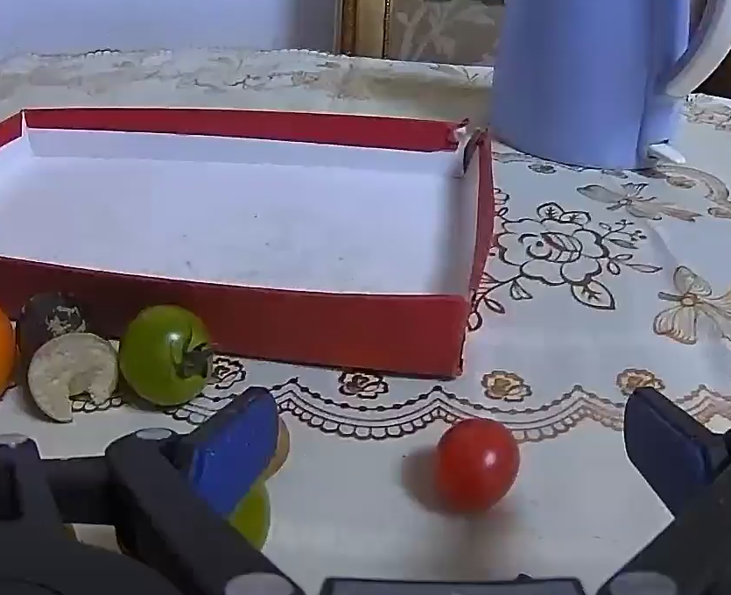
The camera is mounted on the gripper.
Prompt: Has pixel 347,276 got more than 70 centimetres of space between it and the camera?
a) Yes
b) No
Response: b)

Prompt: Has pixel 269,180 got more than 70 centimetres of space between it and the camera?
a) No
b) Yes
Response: a)

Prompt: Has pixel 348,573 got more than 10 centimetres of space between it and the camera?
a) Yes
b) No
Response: a)

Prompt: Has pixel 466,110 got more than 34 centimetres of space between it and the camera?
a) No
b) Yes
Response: b)

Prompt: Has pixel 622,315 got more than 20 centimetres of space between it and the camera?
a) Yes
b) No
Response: a)

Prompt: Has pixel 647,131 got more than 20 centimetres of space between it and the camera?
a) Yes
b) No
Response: a)

